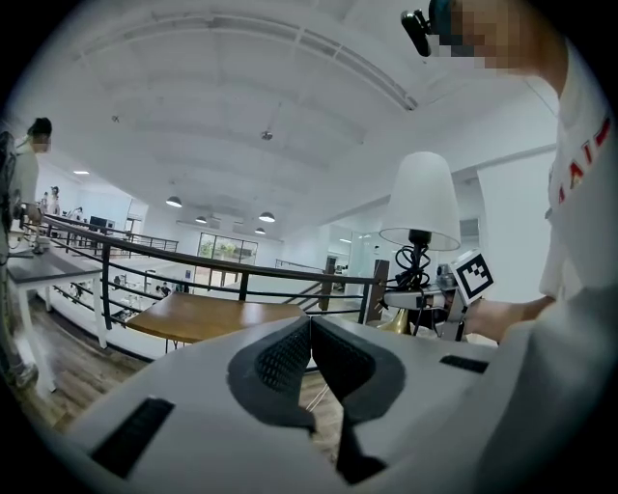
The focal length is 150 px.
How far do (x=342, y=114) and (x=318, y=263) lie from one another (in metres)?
3.39

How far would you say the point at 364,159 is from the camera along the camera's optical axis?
2.23 m

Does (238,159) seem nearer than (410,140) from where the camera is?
No

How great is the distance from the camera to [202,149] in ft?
9.18

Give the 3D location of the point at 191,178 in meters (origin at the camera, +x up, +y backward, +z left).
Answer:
(2.346, -3.932, 4.053)

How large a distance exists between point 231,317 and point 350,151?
328.1 cm

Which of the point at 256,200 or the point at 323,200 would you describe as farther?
the point at 256,200

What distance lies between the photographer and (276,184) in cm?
440.2

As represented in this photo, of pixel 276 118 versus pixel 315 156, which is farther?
pixel 315 156

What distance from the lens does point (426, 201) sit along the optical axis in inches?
7.69

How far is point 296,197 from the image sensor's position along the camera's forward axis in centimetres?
503.5

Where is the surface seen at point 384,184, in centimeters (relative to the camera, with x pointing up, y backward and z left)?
(86.4, -179.9, -103.3)

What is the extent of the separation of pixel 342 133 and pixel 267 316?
2949 millimetres

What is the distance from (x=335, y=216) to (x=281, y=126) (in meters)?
2.08

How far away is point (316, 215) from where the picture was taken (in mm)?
3723

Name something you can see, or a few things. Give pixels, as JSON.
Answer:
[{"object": "black metal railing", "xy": [240, 282]}]

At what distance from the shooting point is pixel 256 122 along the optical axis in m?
2.17

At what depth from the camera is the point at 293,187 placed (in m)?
4.50
